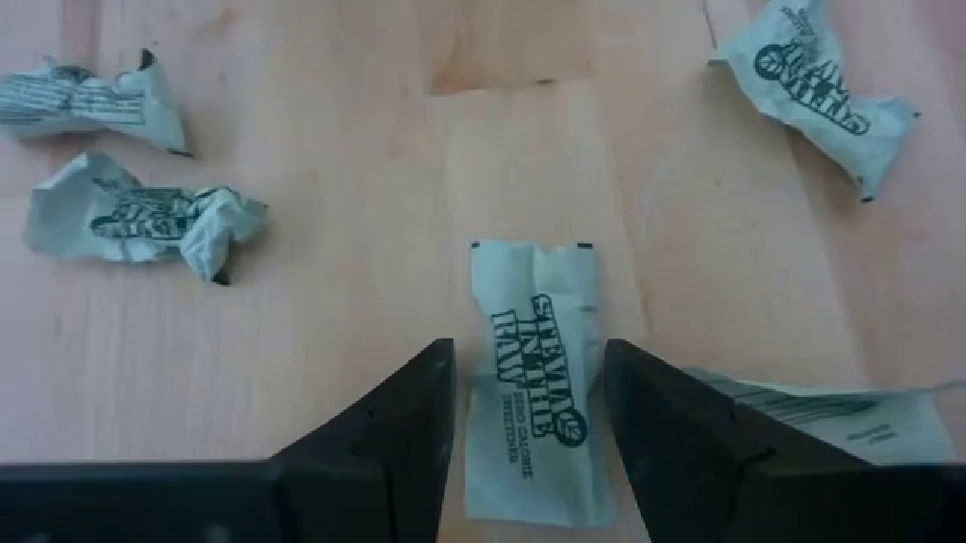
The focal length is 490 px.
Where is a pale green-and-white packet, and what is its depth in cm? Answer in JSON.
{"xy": [101, 217], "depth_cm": 11.3}
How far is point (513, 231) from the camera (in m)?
0.118
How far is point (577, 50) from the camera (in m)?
0.130
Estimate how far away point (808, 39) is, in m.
0.119
